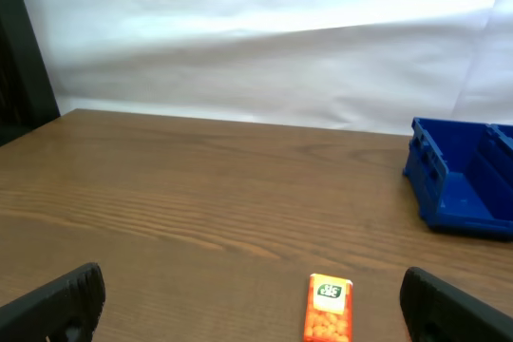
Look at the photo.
Work out how much the end effector should move sideways and vertically to point at the orange rectangular mint box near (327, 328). Give it in inches. Number only. Count right and down as positive.
Answer:
2, 6
What forward advance puts the fingertips level with the orange rectangular mint box in inches? Number only.
Answer:
4
Left/right offset of the blue plastic three-compartment tray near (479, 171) with respect to the end effector in inches? Number only. Positive means right.
Answer:
12
